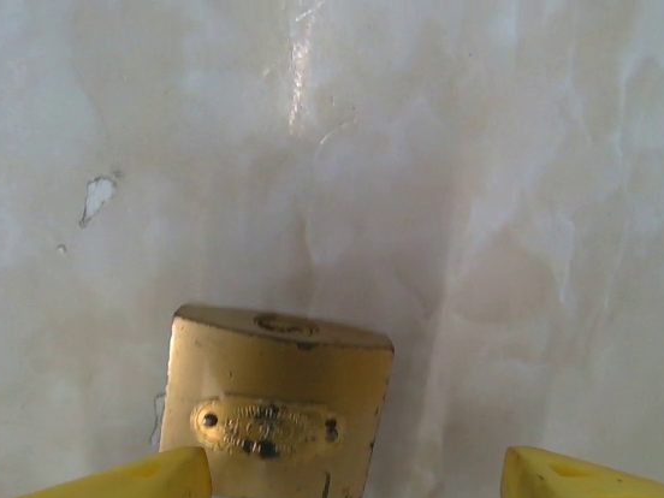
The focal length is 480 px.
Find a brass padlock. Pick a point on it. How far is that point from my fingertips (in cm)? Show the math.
Where the fingertips would meet: pixel (357, 472), depth ≈ 9.3 cm
Brass padlock: pixel (279, 393), depth ≈ 9.9 cm
Forward = object depth - fingertip depth = 9.9 - 9.3 = 0.6 cm
Right of the fingertips ≈ -1.6 cm
Down from the fingertips ≈ -1.4 cm
Total distance = √(forward² + right² + down²) = √(0.6² + (-1.6)² + (-1.4)²) = 2.2 cm
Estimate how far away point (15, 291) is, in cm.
10.5
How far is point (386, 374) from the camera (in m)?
0.105
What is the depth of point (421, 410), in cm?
12.3
